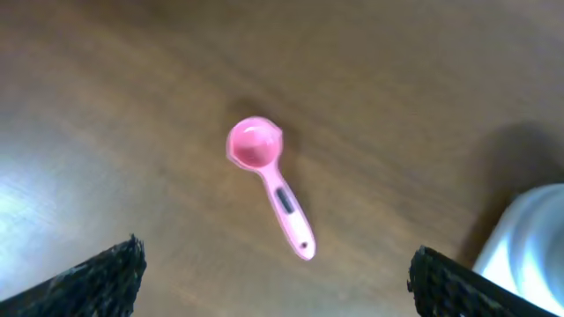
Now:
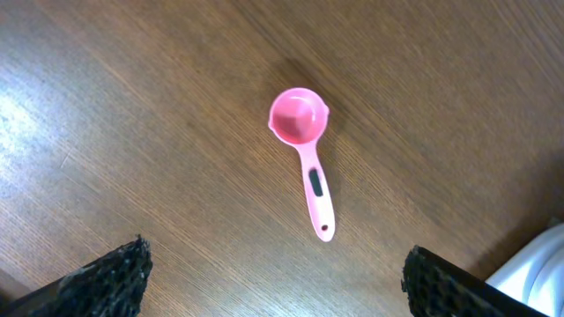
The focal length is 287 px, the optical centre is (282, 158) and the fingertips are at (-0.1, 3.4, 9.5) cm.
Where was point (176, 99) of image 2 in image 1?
[144, 151]
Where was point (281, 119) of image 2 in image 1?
[240, 149]
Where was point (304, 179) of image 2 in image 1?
[272, 199]
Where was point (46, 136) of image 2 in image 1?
[24, 205]
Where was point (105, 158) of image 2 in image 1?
[84, 217]
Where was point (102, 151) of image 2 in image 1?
[81, 210]
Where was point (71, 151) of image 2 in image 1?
[50, 215]
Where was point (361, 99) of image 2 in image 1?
[310, 121]
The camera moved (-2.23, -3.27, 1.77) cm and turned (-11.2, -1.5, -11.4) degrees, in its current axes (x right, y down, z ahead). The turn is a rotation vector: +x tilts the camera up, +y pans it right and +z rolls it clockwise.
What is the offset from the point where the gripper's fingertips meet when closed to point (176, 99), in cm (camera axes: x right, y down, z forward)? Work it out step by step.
In image 1: (144, 151)
Lens distortion: small
Without the rotation = (144, 151) rotated by (11.2, 1.5, 11.4) degrees = (158, 67)
Shift in y = 67 - 99 = -32 px
Pixels from centre = 67 - 158 = -91 px
Depth = (focal length * move down - pixels from centre * move ahead) / shift = (287 * (-3.27) - (-91) * 1.77) / (-32) = (-938.49 - (-161.07)) / (-32) = -777.42 / (-32) = 24.3 cm
Right of the camera = (x - centre x) * depth / focal length = (176 - 282) * 24.3 / 287 = -9.0 cm
Down from the camera = (y - centre y) * depth / focal length = (99 - 158) * 24.3 / 287 = -5.0 cm
Offset = (right, down, depth) - fingertips = (-9.0, -5.0, 24.3) - (-0.1, 3.4, 9.5) = (-8.9, -8.4, 14.8) cm
Between the fingers? no
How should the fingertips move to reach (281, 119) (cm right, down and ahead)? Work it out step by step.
In image 1: (240, 149)
Lens distortion: small
Without the rotation = (240, 149) rotated by (11.2, 1.5, 11.4) degrees = (255, 85)
Shift in y = 85 - 119 = -34 px
Pixels from centre = 85 - 158 = -73 px
Depth = (focal length * move down - pixels from centre * move ahead) / shift = (287 * (-3.27) - (-73) * 1.77) / (-34) = (-938.49 - (-129.21)) / (-34) = -809.28 / (-34) = 23.8 cm
Right of the camera = (x - centre x) * depth / focal length = (281 - 282) * 23.8 / 287 = -0.1 cm
Down from the camera = (y - centre y) * depth / focal length = (119 - 158) * 23.8 / 287 = -3.2 cm
Offset = (right, down, depth) - fingertips = (-0.1, -3.2, 23.8) - (-0.1, 3.4, 9.5) = (0.0, -6.6, 14.3) cm
Between the fingers? no
